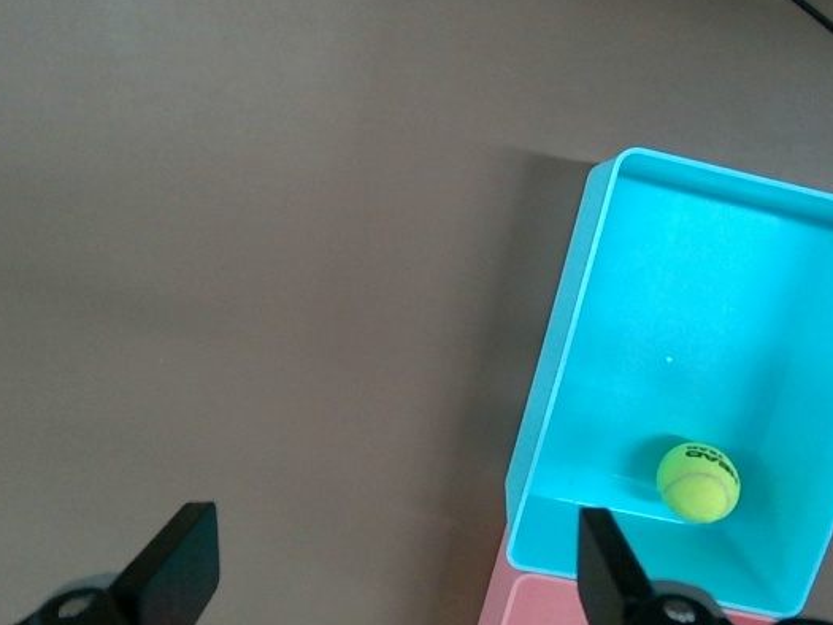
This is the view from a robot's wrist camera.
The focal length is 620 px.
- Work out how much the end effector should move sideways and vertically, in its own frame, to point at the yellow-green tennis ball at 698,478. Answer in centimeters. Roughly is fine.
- right 22 centimeters and down 13 centimeters
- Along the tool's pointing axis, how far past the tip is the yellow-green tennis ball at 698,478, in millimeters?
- 321 millimeters
